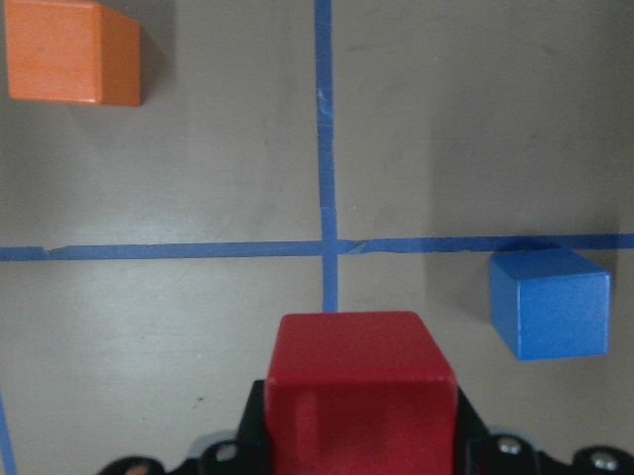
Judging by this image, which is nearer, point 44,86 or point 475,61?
point 44,86

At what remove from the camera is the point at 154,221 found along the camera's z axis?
0.972 feet

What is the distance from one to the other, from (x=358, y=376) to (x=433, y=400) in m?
0.021

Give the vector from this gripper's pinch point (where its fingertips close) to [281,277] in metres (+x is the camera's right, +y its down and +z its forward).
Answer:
(-0.038, -0.031, 0.142)

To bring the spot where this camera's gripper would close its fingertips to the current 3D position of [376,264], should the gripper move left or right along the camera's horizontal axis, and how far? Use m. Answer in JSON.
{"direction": "right", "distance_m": 0.024}

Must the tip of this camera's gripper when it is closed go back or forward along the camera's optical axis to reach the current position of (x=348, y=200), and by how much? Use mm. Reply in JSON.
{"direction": "forward", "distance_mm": 129}

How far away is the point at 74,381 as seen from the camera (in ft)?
1.070

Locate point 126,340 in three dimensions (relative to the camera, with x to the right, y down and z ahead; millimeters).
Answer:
(-136, 74, 317)

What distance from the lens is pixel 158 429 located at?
1.092 feet

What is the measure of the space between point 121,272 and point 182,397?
99 millimetres

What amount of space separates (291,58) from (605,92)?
0.185 meters

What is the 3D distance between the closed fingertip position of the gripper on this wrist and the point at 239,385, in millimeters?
183

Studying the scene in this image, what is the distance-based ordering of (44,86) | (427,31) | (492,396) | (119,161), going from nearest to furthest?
(44,86), (427,31), (119,161), (492,396)

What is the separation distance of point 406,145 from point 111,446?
0.302 metres

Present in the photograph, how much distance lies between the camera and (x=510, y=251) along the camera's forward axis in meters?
0.291

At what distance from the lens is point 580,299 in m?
0.245

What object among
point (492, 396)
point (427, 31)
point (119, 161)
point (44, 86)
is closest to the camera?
point (44, 86)

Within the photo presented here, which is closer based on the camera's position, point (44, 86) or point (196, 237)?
point (44, 86)

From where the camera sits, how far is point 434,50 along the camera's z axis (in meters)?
0.266

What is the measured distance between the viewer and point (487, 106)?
0.892 ft

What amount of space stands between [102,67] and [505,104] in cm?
22.4

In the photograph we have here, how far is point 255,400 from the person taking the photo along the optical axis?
5.46 inches

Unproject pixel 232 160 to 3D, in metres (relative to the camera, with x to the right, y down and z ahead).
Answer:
(-0.056, -0.046, 0.285)

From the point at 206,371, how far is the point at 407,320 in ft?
0.690

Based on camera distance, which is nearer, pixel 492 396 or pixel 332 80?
pixel 332 80

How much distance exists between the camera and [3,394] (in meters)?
0.331

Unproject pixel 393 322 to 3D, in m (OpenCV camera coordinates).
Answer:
(0.024, 0.029, 0.153)
